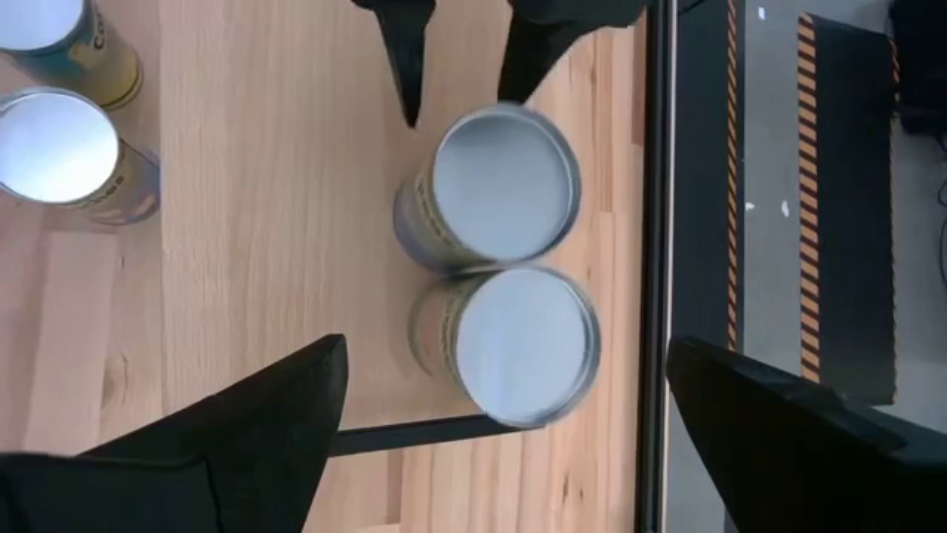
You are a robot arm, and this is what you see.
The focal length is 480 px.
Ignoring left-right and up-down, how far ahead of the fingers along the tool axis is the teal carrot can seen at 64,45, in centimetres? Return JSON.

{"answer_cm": 21.3}

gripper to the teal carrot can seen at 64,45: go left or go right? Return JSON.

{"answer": "left"}

